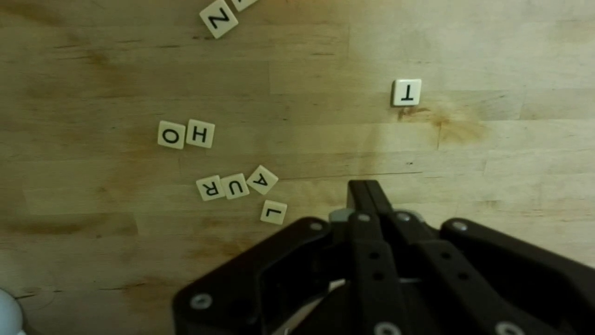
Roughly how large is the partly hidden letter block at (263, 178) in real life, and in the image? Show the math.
Real size: about 1.9 cm
Opposite edges: (254, 189), (270, 171)
Apparent size = sqrt((270 - 254)^2 + (189 - 171)^2) = 24 px
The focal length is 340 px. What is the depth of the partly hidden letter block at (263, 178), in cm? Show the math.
Distance from the camera = focal length * real size / apparent size = 340 * 1.9 / 24 = 26.9 cm
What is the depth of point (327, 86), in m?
0.247
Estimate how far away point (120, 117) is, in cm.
24.9
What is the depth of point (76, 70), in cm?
23.5
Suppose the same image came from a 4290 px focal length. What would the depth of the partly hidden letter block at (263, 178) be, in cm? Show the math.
Distance from the camera = focal length * real size / apparent size = 4290 * 1.9 / 24 = 339.6 cm
